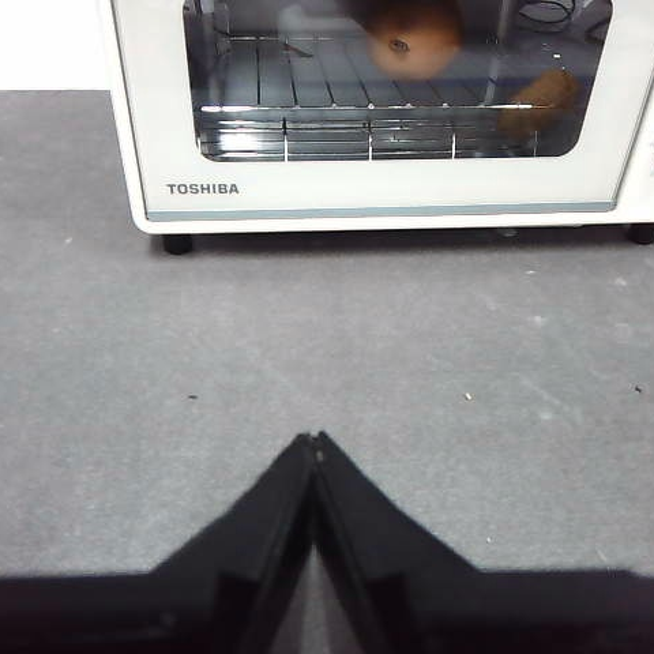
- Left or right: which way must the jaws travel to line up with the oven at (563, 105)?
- Right.
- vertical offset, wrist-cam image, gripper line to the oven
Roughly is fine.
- Up: 7 centimeters.
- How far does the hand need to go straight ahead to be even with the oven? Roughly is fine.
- About 27 centimeters.
